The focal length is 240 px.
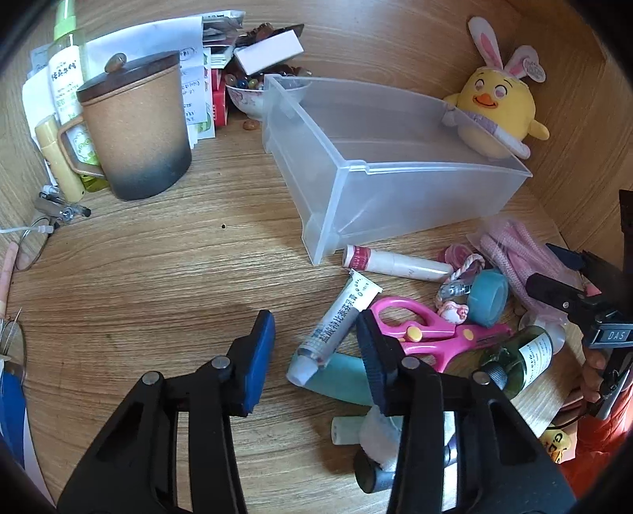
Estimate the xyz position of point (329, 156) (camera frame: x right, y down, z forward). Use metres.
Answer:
(0.006, -0.044, 0.102)

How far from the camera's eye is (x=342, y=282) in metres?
0.16

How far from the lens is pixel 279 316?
137mm

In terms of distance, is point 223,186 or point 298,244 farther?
point 223,186

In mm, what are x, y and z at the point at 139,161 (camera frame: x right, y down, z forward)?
(-135, -72, 139)

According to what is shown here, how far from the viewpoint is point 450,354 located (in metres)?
0.12

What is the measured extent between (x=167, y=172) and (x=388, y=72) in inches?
14.33

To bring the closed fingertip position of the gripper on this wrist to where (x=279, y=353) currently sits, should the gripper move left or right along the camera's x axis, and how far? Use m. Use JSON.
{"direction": "left", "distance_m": 0.020}

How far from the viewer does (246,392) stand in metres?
0.07

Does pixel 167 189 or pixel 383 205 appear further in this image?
pixel 167 189

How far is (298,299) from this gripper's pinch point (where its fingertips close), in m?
0.02

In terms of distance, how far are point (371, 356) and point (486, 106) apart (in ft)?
1.36

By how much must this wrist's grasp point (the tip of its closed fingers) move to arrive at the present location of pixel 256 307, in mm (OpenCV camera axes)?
(-35, -4, 7)

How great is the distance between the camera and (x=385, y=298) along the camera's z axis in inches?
5.81

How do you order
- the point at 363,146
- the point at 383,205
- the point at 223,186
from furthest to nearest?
the point at 363,146 > the point at 223,186 > the point at 383,205

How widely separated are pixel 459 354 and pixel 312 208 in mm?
138

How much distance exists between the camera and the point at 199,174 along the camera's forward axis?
19.7cm

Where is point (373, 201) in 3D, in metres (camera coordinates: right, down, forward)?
(0.032, -0.030, 0.130)

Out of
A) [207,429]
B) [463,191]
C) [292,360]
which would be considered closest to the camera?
[207,429]

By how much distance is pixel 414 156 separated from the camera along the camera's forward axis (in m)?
0.27

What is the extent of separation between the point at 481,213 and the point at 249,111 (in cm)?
28.9

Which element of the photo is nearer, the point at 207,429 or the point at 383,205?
the point at 207,429

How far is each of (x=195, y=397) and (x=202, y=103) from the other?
258mm

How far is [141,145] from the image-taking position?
0.13 meters

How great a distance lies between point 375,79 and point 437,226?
28.5cm

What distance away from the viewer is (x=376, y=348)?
85mm

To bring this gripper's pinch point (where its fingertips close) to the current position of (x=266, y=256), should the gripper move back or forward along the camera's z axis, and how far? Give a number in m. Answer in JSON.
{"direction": "forward", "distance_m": 0.029}
